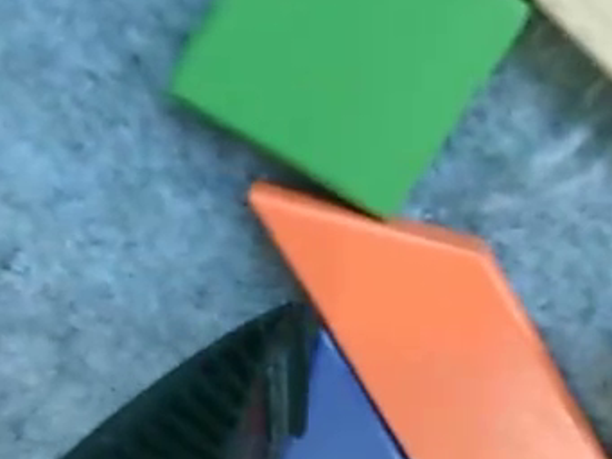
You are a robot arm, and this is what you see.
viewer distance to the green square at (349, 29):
10.1 centimeters
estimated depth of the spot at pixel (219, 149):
11.8 centimeters
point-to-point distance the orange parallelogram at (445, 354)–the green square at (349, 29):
4.7 centimeters
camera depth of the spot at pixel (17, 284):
12.8 centimeters
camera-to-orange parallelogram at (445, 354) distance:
11.3 centimeters
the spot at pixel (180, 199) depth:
12.1 centimeters
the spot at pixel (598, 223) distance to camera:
11.5 centimeters
